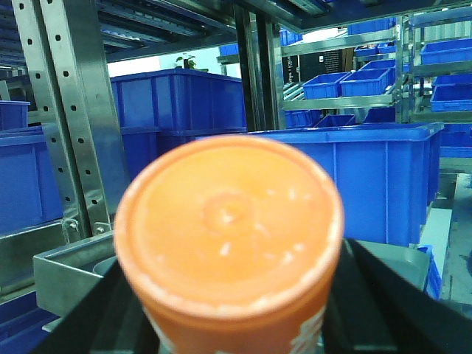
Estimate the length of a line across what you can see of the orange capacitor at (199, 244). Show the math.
Real span ≈ 4.8 cm
Endpoints: (114, 244), (341, 244)
Span in pixels = 341 - 114 = 227 px
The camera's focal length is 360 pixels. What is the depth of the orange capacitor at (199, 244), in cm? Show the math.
Depth = focal length · real span / span in pixels = 360 · 4.8 / 227 = 7.6 cm
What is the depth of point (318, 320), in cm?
8.4
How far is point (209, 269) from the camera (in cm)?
7.4
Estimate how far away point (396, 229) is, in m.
0.49
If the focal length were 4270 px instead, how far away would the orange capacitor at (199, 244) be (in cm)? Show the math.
Depth = focal length · real span / span in pixels = 4270 · 4.8 / 227 = 90.3 cm
